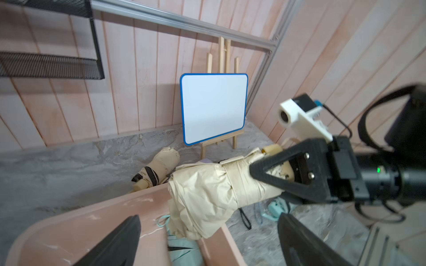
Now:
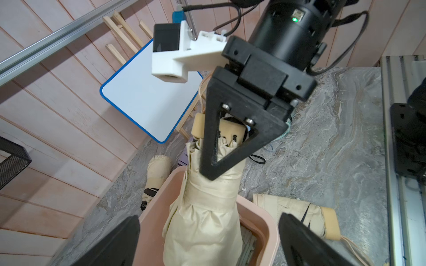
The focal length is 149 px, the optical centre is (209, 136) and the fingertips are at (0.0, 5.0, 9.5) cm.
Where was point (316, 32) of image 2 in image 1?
[383, 189]
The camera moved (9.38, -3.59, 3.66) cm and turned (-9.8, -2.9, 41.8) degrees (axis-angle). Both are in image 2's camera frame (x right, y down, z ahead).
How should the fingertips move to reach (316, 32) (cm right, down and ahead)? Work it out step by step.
Same point in image 1: (383, 189)
Lens distortion: small
Corrected for the turn = (383, 189) rotated by (9.8, 2.9, -41.8) degrees = (388, 24)
Shift in x = 388 - 316 = 72 px
Pixels from centre = 388 - 209 = 179 px
Depth = (focal length * move right - pixels from centre * move ahead) / shift = (149 * 9.38 - 179 * 3.66) / 72 = (1397.62 - 655.14) / 72 = 742.48 / 72 = 10.3 cm
Right of the camera ≈ 7.4 cm
Down from the camera ≈ -6.7 cm
Offset = (right, down, depth) - fingertips = (7.4, -6.7, 10.3) - (0.0, 5.0, 9.5) = (7.4, -11.7, 0.8) cm
If I closed now, would that point be between the fingertips? no
